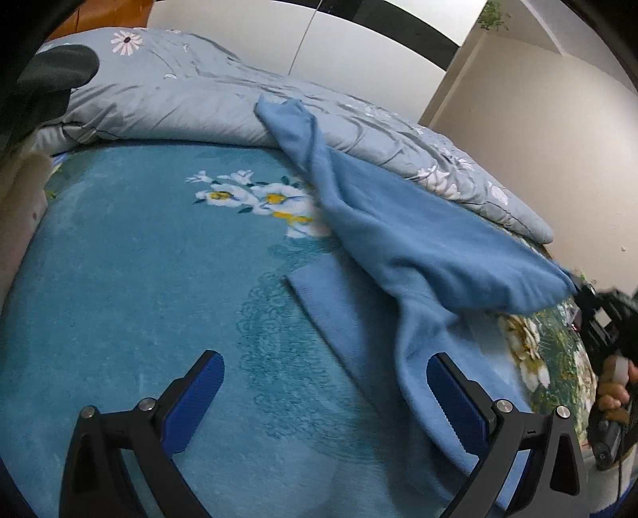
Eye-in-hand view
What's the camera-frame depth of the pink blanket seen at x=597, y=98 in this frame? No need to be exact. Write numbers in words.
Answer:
not in view
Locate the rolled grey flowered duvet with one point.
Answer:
x=199, y=99
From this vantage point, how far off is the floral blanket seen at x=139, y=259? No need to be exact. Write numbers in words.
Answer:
sixteen centimetres
